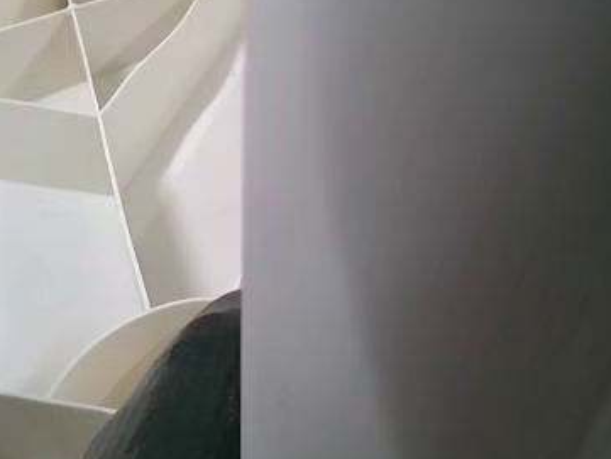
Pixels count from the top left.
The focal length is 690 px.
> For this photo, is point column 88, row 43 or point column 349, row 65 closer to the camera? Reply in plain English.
Point column 349, row 65 is closer to the camera.
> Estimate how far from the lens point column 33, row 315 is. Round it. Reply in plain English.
About 24 cm from the camera.
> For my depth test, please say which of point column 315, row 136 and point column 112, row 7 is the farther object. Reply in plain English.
The more distant is point column 112, row 7.
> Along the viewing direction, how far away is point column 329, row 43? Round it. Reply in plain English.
About 5 cm from the camera.
